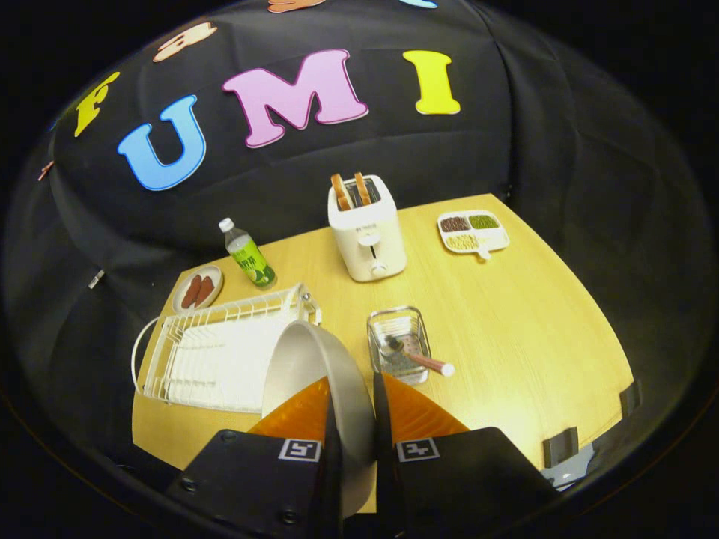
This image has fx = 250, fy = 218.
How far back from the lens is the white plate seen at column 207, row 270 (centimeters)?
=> 63.5 centimeters.
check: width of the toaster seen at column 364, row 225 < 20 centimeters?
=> Yes.
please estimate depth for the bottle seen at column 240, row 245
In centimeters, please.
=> 44.6 centimeters.
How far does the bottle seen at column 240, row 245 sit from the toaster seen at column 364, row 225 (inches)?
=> 10.1 inches.
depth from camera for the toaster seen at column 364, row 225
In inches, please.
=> 14.9 inches.
